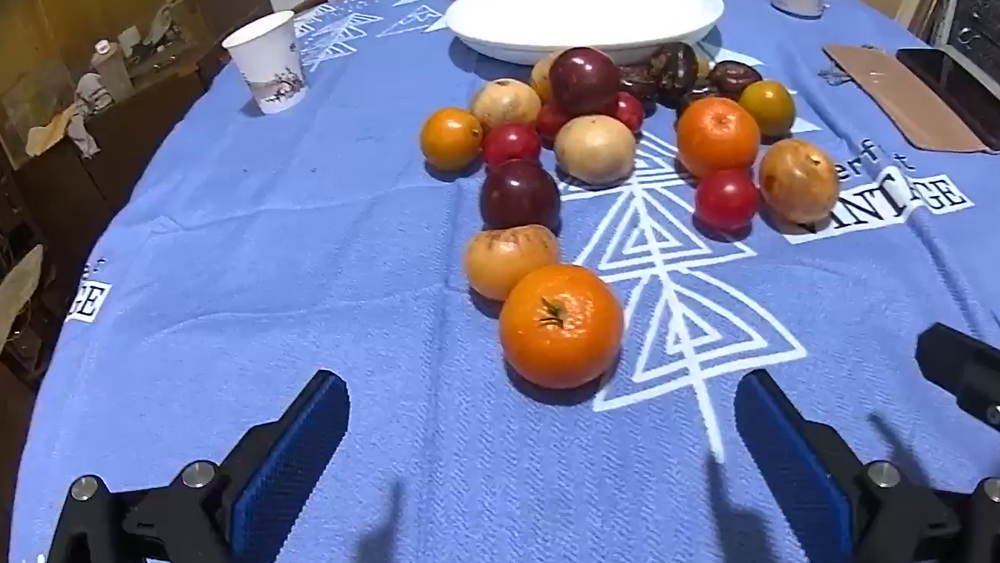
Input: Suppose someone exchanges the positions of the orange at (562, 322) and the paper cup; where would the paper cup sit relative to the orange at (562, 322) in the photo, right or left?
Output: right
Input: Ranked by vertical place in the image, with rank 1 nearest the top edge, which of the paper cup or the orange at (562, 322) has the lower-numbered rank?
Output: the paper cup
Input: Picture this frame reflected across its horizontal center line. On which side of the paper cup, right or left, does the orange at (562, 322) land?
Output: right
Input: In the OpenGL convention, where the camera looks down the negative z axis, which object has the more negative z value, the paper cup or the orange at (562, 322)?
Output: the paper cup
